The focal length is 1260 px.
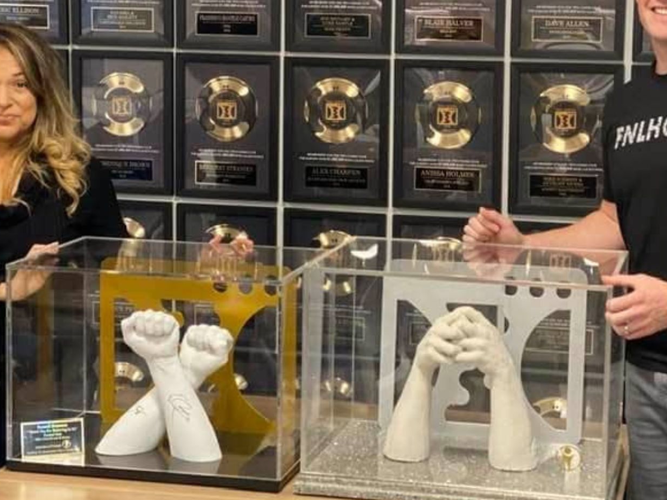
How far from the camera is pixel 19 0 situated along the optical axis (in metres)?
3.00

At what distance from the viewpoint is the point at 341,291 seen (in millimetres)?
1859

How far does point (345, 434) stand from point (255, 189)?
1.12 m

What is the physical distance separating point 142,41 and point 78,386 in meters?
1.18

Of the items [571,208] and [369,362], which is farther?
[571,208]

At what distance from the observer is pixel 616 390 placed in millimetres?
1796

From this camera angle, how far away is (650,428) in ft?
7.14

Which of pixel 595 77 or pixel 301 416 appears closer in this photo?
pixel 301 416

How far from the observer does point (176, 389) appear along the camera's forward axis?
6.16 ft

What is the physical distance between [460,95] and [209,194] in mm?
635

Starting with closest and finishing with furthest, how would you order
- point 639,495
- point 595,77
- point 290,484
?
point 290,484 → point 639,495 → point 595,77

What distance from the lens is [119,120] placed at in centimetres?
299

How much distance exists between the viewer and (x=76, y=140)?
239 centimetres

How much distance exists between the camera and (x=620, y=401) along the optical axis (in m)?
1.83

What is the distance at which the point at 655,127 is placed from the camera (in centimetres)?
210

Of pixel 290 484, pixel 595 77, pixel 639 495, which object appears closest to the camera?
pixel 290 484

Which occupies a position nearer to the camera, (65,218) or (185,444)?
(185,444)

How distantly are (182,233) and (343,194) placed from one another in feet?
1.34

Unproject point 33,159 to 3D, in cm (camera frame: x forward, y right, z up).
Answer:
(234, -55, 17)

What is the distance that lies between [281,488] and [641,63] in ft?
4.36

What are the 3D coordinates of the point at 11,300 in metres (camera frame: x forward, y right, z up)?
(1.96, -0.49, -0.08)

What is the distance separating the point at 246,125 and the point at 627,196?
1048 mm

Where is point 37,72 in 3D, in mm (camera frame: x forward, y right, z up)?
(2325, -541, 324)
